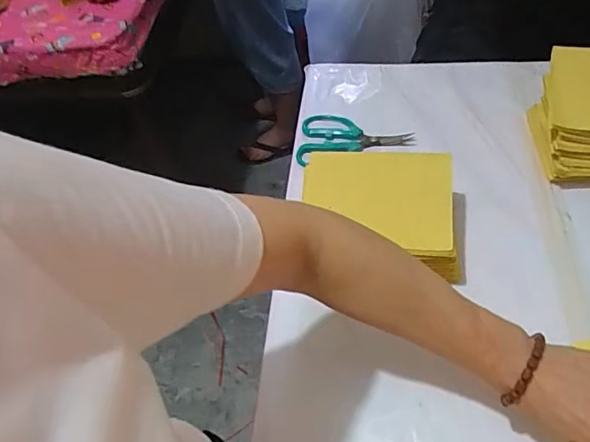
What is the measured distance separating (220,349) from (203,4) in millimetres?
986

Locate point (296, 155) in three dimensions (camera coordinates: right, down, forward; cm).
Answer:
(0.4, -8.9, 65.2)

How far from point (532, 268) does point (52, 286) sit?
1.591 ft

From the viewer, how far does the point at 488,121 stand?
0.630 m

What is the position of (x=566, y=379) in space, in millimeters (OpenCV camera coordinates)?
(201, 117, 347)

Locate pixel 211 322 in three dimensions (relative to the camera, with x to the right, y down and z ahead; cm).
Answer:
(-23.2, 28.8, 147.1)

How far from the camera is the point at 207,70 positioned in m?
1.839

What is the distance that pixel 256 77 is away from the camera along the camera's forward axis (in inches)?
62.20

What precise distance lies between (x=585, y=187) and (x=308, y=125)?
1.207 ft

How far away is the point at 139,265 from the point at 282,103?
176.7 centimetres

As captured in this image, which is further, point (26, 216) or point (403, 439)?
point (403, 439)

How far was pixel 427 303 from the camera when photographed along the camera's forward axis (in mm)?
358

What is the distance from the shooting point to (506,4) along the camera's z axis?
0.730 m

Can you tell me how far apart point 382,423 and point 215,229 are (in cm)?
27.2

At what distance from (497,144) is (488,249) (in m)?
0.156

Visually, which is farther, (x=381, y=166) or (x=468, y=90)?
(x=468, y=90)

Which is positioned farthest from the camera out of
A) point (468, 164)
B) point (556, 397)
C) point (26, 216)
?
point (468, 164)

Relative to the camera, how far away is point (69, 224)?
202mm

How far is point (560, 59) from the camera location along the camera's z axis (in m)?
0.553

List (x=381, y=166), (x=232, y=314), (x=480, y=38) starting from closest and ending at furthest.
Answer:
(x=381, y=166) → (x=480, y=38) → (x=232, y=314)

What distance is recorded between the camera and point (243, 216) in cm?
29.4

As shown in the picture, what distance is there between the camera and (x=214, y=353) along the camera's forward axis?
1.454 meters

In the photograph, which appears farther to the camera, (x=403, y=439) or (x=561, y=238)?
(x=561, y=238)
